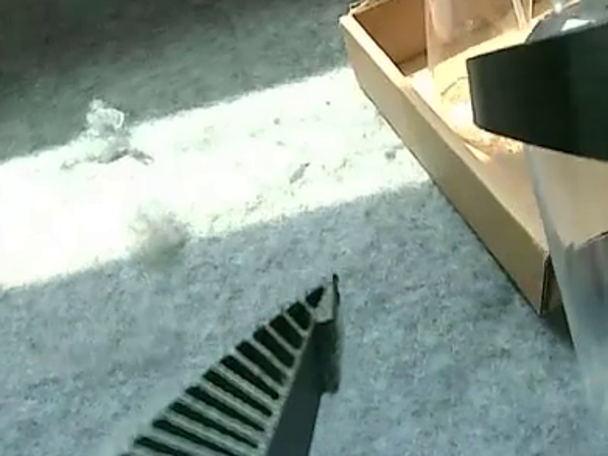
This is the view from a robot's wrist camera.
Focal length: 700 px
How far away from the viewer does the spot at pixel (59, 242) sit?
The camera is separated from the spot at pixel (59, 242) by 13 inches.
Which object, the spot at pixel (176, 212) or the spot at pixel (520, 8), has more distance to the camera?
Between the spot at pixel (176, 212) and the spot at pixel (520, 8), the greater distance from the camera belongs to the spot at pixel (176, 212).
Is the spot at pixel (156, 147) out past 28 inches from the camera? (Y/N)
N
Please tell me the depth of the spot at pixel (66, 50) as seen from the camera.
Measured from the camera, the spot at pixel (66, 50) is 16 inches away.
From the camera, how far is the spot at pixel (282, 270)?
The camera sees the spot at pixel (282, 270) at a depth of 11 inches.
